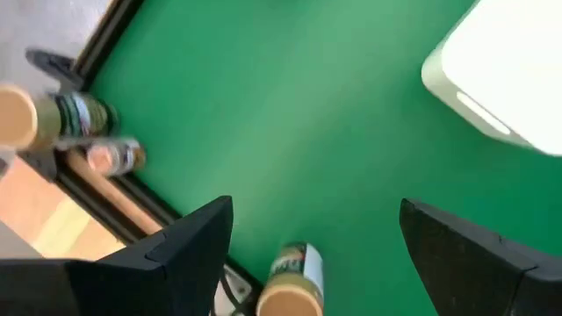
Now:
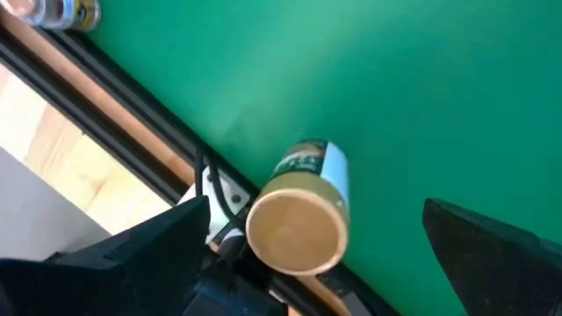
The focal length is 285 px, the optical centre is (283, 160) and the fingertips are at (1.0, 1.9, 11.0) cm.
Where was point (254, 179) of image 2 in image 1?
[253, 272]
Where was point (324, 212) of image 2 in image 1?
[308, 302]
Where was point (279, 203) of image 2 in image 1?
[279, 296]
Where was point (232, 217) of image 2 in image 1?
[238, 305]
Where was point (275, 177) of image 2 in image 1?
[274, 277]
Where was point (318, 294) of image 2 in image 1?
out of view
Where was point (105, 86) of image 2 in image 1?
[150, 213]
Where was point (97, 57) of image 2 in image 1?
[144, 191]
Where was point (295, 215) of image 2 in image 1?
[290, 305]
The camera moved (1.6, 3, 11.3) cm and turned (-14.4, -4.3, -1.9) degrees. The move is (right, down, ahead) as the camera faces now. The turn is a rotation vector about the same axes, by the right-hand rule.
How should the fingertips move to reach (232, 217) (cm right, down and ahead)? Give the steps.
Match in image 1: (238, 305)
Lens distortion: small
Corrected for the turn = (238, 305) rotated by (14.4, 4.3, 1.9) degrees = (260, 222)
Parallax in x = 260 − 232 = 28 px
Pixels from centre = 260 − 283 = -23 px
Depth = (focal length × move right − pixels from centre × move ahead) ÷ parallax = (285 × 1.6 − (-23) × 11.3) ÷ 28 = (456 − (-259.9)) ÷ 28 = 715.9 ÷ 28 = 25.6 cm
Right of the camera = (x − centre x) × depth ÷ focal length = (232 − 283) × 25.6 ÷ 285 = -4.6 cm
Down from the camera = (y − centre y) × depth ÷ focal length = (217 − 160) × 25.6 ÷ 285 = 5.1 cm
Offset = (right, down, depth) − fingertips = (-4.6, 5.1, 25.6) − (1.0, 1.9, 11.0) = (-5.6, 3.2, 14.6) cm
Would closing now pinch that exact spot? no
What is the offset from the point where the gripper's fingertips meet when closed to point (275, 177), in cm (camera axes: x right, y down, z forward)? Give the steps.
Match in image 1: (274, 277)
Lens distortion: small
Corrected for the turn = (274, 277) rotated by (14.4, 4.3, 1.9) degrees = (293, 200)
Parallax in y = 200 − 177 = 23 px
Pixels from centre = 200 − 160 = 40 px
Depth = (focal length × move down − pixels from centre × move ahead) ÷ parallax = (285 × 3 − 40 × 11.3) ÷ 23 = (855 − 452) ÷ 23 = 403 ÷ 23 = 17.5 cm
Right of the camera = (x − centre x) × depth ÷ focal length = (275 − 283) × 17.5 ÷ 285 = -0.5 cm
Down from the camera = (y − centre y) × depth ÷ focal length = (177 − 160) × 17.5 ÷ 285 = 1.0 cm
Offset = (right, down, depth) − fingertips = (-0.5, 1.0, 17.5) − (1.0, 1.9, 11.0) = (-1.5, -0.9, 6.5) cm
Would closing now pinch that exact spot? no
